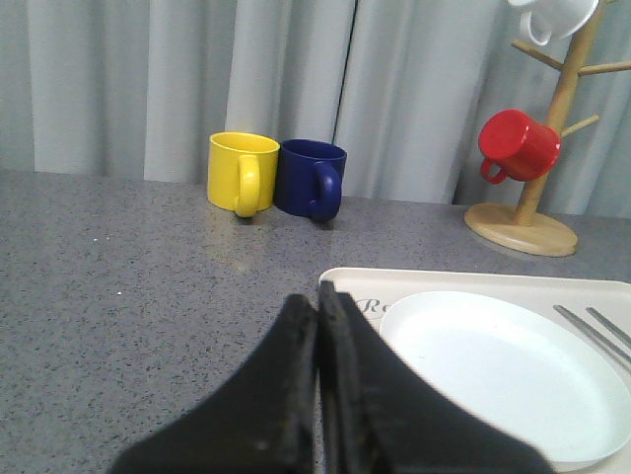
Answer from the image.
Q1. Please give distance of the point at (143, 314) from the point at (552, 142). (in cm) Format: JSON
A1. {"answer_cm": 49.1}

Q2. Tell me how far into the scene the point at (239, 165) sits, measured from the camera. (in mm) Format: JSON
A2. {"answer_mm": 583}

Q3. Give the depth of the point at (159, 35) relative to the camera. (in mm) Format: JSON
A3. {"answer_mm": 599}

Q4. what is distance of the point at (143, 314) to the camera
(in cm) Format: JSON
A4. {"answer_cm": 39.4}

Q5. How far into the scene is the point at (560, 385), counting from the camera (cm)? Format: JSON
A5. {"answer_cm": 38.5}

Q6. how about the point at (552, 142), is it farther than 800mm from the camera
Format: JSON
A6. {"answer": false}

